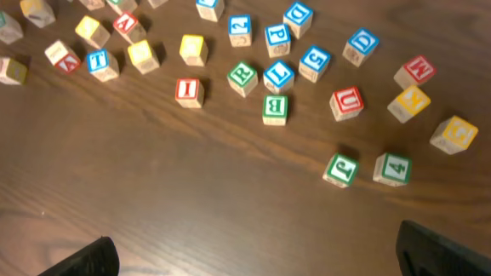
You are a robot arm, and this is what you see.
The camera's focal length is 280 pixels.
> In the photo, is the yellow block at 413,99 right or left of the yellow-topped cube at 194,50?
Right.
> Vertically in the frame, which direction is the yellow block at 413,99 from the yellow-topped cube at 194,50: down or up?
Down.
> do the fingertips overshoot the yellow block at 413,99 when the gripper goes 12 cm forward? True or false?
False.
